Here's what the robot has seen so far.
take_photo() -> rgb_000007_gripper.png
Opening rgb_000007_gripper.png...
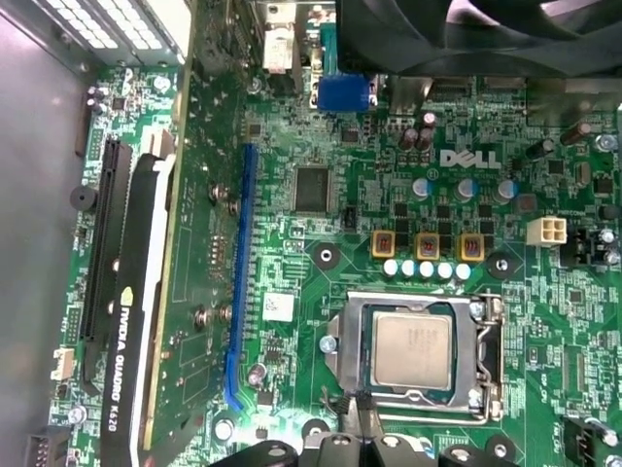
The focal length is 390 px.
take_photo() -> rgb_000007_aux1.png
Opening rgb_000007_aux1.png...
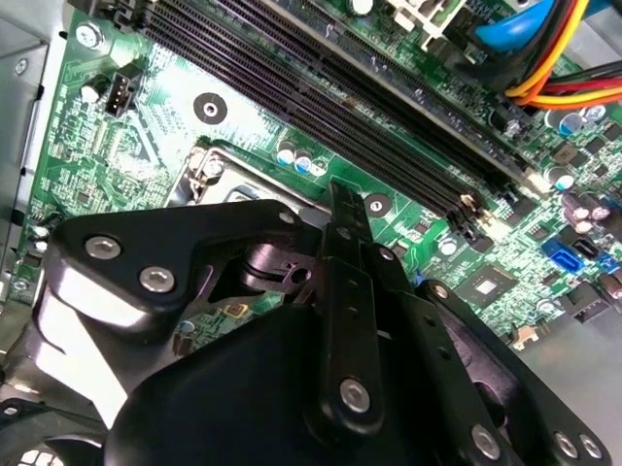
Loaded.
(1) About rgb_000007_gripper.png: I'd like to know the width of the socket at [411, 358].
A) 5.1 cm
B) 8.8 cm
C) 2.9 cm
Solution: A) 5.1 cm
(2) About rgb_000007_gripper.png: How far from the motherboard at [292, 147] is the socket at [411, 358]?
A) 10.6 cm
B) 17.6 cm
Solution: A) 10.6 cm
